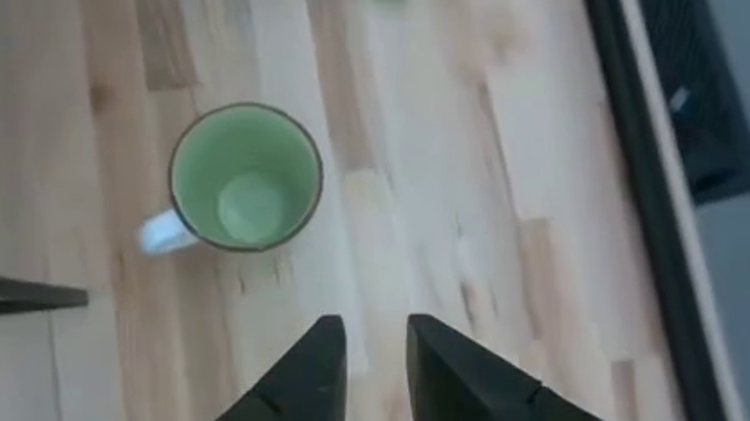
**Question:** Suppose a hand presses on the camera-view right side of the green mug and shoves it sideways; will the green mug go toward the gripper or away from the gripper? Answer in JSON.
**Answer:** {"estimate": "away from the gripper"}

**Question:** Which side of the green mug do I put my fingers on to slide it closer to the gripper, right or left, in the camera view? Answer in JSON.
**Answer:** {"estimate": "left"}

